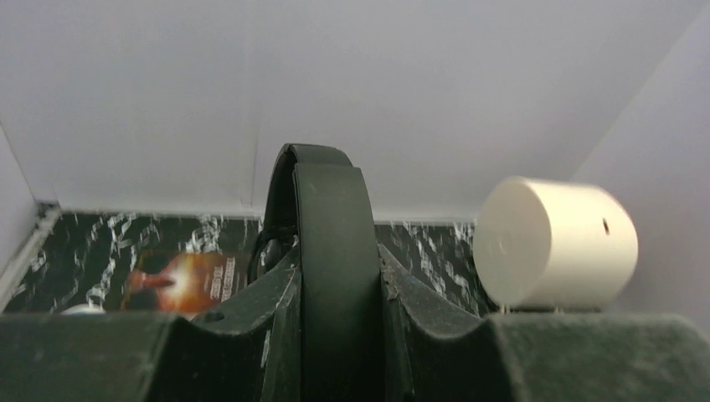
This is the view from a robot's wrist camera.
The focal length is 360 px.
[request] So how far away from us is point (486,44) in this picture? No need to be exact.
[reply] The depth is 66 cm.
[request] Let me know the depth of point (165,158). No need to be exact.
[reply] It's about 68 cm away.
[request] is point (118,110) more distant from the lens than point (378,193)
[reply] No
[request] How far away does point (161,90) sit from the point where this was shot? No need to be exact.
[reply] That's 60 cm.
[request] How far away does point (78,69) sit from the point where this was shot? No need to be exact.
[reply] Roughly 56 cm.
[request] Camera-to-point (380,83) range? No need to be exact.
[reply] 67 cm or so.
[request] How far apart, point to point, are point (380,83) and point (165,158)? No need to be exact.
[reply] Somewhere around 43 cm.
